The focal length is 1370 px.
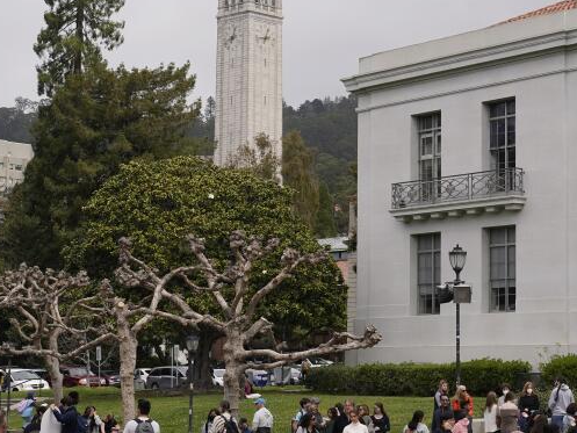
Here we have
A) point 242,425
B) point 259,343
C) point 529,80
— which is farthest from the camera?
point 259,343

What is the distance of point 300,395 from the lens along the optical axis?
144ft

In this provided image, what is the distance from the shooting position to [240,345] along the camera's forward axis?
36336mm

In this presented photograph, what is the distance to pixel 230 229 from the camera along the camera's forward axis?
49630 mm

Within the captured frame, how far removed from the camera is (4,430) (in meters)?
11.8

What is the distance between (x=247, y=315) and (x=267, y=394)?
823cm

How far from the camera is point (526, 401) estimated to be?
25.2 metres

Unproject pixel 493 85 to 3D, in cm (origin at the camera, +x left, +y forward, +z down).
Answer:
(-657, 4391, -419)

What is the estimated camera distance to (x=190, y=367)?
5895 cm

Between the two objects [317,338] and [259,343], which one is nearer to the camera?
[317,338]

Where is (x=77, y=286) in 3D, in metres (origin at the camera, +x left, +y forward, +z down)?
(6.81, 44.40, 2.25)

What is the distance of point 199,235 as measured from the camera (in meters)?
49.7

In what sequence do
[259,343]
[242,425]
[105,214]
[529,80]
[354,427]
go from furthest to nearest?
[259,343]
[105,214]
[529,80]
[242,425]
[354,427]

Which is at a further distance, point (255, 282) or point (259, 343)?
point (259, 343)

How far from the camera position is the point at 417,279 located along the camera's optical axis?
45889 millimetres

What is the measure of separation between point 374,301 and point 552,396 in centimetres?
1870

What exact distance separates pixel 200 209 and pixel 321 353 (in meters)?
14.7

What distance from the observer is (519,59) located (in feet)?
141

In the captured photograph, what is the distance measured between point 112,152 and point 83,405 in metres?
15.0

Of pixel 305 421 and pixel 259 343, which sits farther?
pixel 259 343

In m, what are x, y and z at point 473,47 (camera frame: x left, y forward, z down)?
(-5.97, 44.41, -5.48)

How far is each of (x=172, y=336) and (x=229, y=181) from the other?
332 inches

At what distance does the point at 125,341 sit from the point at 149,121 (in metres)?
28.7
